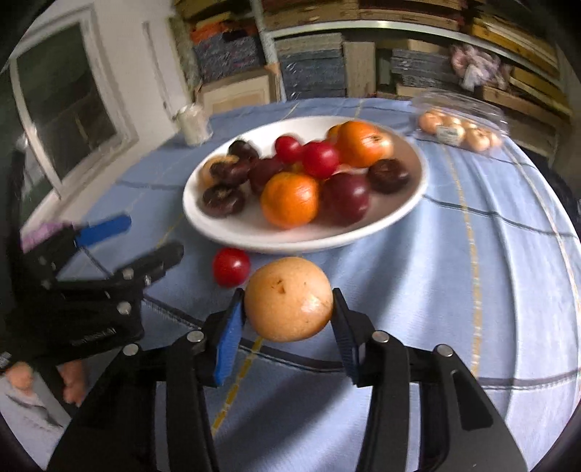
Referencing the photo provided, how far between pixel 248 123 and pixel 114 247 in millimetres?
380

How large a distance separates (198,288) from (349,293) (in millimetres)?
121

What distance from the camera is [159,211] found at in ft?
0.90

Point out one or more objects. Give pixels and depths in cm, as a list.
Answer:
- wide white bowl (196,217): 18.6 cm
- loose red tomato (230,267): 15.4 cm
- pale tan round fruit (288,299): 9.5 cm

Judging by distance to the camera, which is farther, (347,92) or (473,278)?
(347,92)

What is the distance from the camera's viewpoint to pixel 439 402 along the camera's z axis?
0.04 meters

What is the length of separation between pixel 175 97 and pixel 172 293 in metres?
1.60

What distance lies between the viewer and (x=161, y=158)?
0.43m

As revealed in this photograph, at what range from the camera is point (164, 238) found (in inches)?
9.05

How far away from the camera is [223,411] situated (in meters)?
0.10

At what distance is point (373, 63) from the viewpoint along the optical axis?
2.863 feet

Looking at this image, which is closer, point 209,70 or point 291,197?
point 291,197

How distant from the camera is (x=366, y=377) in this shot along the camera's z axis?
63 millimetres

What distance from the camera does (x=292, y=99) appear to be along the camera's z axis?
1205 mm

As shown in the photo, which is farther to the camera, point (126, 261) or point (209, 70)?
point (209, 70)

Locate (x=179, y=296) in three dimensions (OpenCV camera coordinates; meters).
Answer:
(-0.093, 0.049, 0.172)

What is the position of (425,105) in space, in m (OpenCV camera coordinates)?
(0.246, -0.238, 0.286)

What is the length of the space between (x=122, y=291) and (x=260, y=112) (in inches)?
21.45
